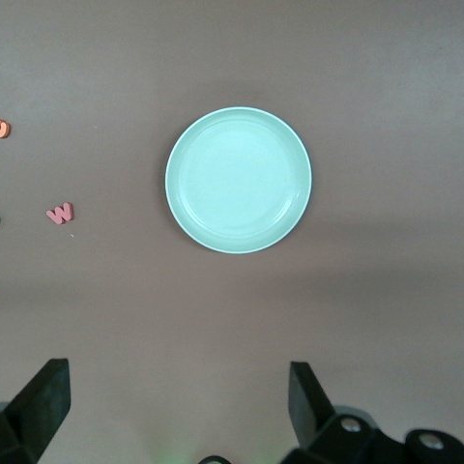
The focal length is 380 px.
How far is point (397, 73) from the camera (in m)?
0.50
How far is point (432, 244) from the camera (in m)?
0.55
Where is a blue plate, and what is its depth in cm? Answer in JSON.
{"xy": [238, 169], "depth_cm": 52.3}
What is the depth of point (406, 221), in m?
0.54
